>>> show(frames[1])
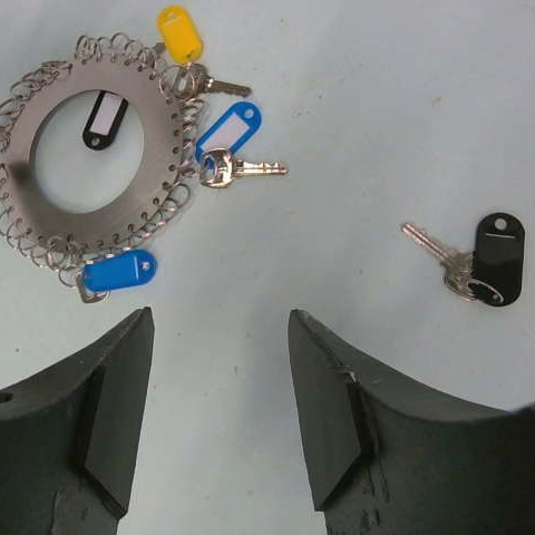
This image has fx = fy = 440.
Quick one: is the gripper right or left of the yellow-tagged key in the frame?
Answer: right
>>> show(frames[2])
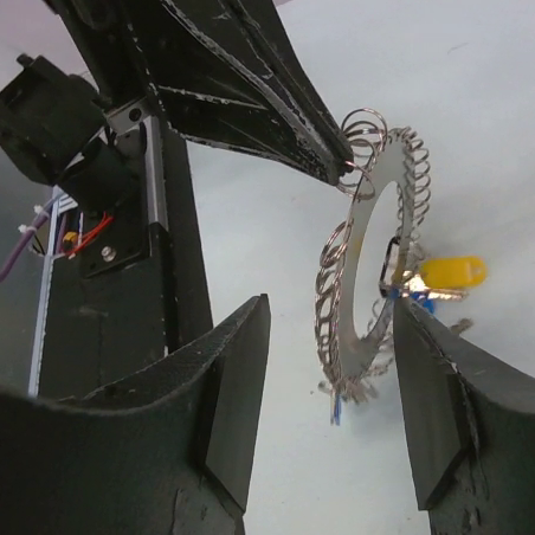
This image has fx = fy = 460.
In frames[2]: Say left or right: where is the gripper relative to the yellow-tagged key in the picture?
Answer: left
